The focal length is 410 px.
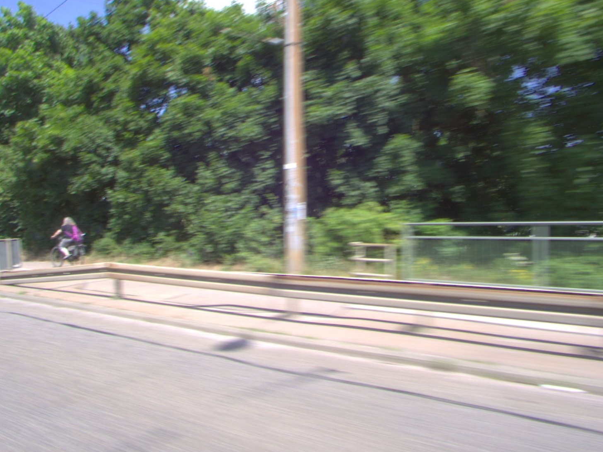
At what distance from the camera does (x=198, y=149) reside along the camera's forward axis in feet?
43.7

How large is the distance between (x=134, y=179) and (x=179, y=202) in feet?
6.61

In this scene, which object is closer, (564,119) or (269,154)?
(564,119)

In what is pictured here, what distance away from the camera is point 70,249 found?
13.4 m

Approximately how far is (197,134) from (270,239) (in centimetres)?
425

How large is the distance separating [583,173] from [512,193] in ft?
9.52

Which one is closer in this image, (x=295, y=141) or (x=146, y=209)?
(x=295, y=141)

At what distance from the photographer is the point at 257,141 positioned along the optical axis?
1259 centimetres

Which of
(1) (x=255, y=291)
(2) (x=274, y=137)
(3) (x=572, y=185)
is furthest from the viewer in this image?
(2) (x=274, y=137)

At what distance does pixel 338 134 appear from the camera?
11.1 m

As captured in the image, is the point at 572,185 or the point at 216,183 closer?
the point at 572,185

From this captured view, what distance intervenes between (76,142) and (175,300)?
9.18 m

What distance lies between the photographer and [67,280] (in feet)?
28.7

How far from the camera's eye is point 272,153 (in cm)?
1274

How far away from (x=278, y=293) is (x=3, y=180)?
1565 centimetres

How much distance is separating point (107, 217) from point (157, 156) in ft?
12.1

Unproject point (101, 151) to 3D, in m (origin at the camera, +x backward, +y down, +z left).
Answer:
(-14.56, -2.61, 7.29)

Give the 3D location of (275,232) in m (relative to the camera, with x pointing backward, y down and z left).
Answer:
(-11.83, 0.17, 0.77)

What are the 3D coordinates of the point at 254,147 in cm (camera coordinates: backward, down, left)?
(-1254, -232, 146)

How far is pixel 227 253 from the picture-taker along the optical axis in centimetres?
1199

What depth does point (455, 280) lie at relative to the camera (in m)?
8.67

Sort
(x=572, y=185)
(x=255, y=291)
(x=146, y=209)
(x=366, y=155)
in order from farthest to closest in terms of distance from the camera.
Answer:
(x=146, y=209) → (x=366, y=155) → (x=572, y=185) → (x=255, y=291)

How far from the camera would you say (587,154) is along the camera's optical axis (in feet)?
28.7
